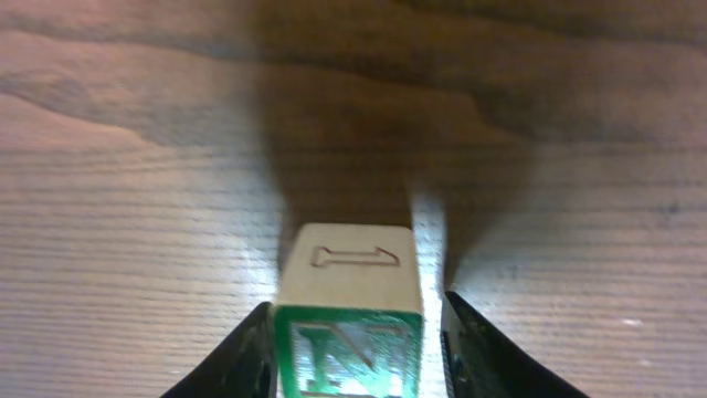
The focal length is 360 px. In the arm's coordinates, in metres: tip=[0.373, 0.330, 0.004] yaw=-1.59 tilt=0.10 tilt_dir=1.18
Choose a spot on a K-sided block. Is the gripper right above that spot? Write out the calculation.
K-sided block: at (349, 302)
Where the gripper would land: (349, 329)
Offset right in the picture ≈ 0.002 m
Offset up in the picture ≈ 0.021 m
Picture right, in the arm's axes = (cos(yaw), sin(yaw)) = (cos(-1.59), sin(-1.59)) = (-0.019, -1.000)
Picture up, in the arm's axes = (-sin(yaw), cos(yaw)) = (1.000, -0.019)
Move = offset right × picture right + offset up × picture up = 0.002 × (-0.019, -1.000) + 0.021 × (1.000, -0.019) = (0.021, -0.002) m
Target = tip + move = (0.373, 0.330) + (0.021, -0.002) = (0.394, 0.328) m
Distance to move = √(0.021² + (-0.002)²) = 0.021 m
Lined up (within 0.02 m)? 0.021 ≥ 0.02, so no
